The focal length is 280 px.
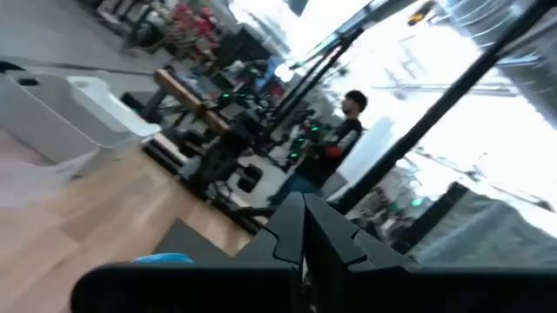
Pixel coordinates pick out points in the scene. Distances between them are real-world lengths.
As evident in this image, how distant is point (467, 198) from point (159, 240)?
9.092 feet

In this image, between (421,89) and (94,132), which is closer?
(94,132)

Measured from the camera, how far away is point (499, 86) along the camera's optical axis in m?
2.959

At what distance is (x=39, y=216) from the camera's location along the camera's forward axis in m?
0.397

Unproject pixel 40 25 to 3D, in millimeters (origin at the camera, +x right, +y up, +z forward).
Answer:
(-2391, 1328, 2776)

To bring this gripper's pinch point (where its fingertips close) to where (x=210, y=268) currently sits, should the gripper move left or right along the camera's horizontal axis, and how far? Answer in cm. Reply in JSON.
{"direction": "left", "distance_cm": 1.9}

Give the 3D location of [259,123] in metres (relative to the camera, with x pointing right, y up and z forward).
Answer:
(-0.050, 0.086, 0.672)

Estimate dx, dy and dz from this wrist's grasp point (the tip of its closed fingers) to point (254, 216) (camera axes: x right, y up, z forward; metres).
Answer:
(-0.091, -0.156, 0.756)

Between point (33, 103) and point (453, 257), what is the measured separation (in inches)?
112.59

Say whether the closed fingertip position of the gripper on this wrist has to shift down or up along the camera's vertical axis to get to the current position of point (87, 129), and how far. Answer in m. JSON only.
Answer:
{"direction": "up", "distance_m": 0.081}

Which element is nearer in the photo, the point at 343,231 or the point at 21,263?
the point at 343,231

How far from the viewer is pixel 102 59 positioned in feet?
10.605

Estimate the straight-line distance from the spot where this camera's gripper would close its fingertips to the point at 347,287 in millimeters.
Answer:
54

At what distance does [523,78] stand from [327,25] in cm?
251.1

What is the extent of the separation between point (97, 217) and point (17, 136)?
0.192 m

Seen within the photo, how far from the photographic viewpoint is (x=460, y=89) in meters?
0.739

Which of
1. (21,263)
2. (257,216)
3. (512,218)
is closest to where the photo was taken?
(21,263)

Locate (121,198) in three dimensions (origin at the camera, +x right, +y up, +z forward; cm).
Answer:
(-31.2, -7.8, 54.9)

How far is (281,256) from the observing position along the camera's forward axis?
6.1cm

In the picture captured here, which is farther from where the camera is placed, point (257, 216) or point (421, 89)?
point (421, 89)

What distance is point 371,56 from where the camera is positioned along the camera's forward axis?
3.875 m

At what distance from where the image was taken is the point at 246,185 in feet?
2.110

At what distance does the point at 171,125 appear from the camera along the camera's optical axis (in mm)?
2548

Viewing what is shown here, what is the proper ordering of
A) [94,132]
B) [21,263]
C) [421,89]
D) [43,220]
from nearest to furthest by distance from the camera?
[21,263] < [43,220] < [94,132] < [421,89]

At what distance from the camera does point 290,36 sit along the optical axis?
3947 mm

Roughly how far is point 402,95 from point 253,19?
2.361 meters

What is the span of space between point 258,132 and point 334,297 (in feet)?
2.038
